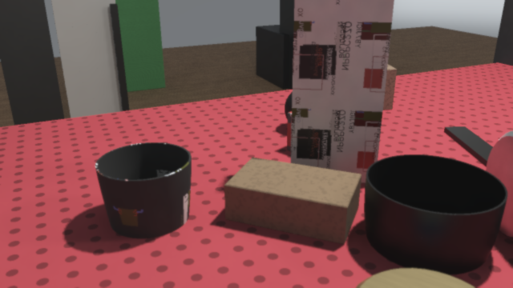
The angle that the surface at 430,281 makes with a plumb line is 90 degrees.
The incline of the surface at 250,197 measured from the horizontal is 90 degrees.
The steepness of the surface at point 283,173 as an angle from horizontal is 0 degrees.
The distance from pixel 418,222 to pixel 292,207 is 9.6cm.
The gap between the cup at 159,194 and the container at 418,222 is 13.9cm.
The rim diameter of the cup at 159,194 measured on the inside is 7.3cm.
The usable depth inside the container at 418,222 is 4.8cm.
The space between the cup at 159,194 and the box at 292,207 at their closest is 2.8cm.
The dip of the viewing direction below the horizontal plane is 22 degrees.
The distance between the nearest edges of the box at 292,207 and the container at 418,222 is 0.8cm.
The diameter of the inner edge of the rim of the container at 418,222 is 9.6cm.
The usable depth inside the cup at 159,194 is 5.1cm.
